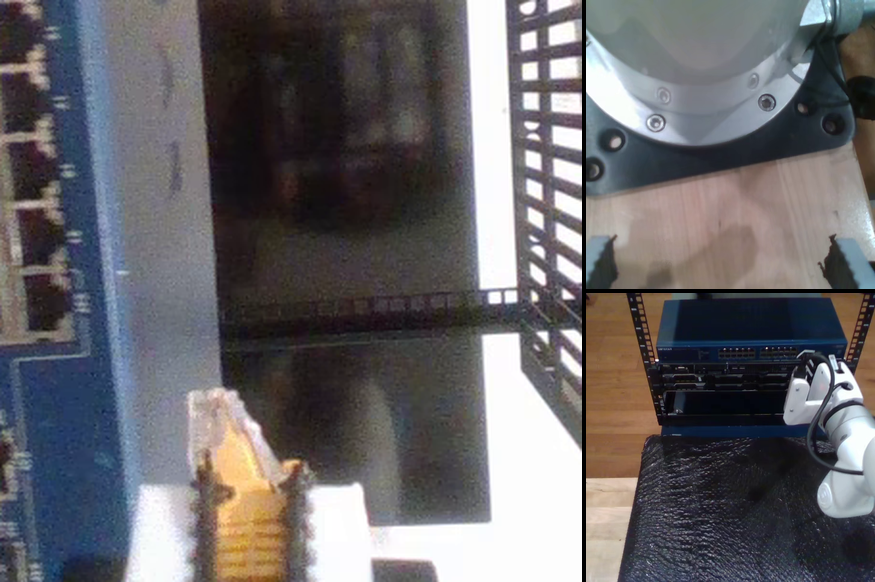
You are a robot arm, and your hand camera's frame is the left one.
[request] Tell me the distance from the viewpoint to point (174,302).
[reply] Around 13.0 inches
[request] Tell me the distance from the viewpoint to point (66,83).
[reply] Around 9.5 inches
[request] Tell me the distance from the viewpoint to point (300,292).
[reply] Around 37.4 inches
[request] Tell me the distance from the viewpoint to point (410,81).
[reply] Around 36.7 inches
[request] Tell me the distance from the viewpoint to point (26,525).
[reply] Around 10.1 inches
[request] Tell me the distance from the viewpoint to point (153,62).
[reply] Around 12.5 inches
